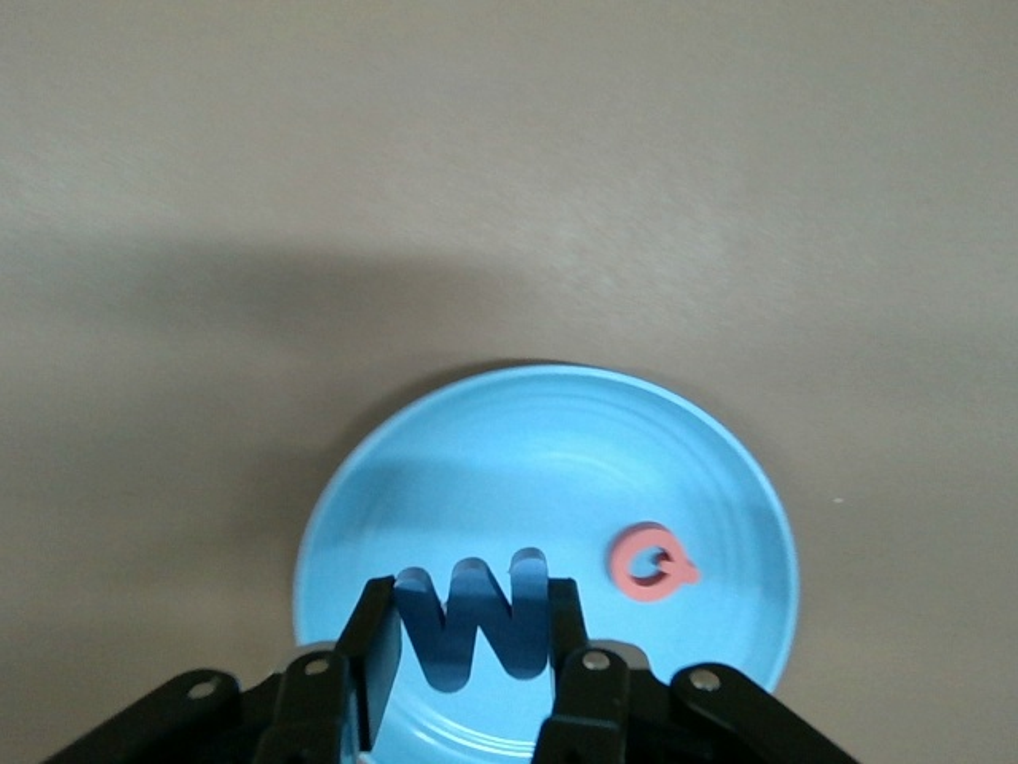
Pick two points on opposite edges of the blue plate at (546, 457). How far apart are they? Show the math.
Real span ≈ 18.0 cm
Edges: (325, 492), (792, 541)
Apparent span = √((792 − 325)² + (541 − 492)²) = 470 px
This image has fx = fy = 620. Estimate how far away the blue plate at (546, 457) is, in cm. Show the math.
Distance from the camera = focal length × real span / apparent span = 620 × 18.0 / 470 = 23.7 cm
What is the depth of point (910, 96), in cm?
23.9
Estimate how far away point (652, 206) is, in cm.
24.1
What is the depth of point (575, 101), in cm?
23.3
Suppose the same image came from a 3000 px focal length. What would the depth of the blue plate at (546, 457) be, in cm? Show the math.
Distance from the camera = focal length × real span / apparent span = 3000 × 18.0 / 470 = 114.9 cm
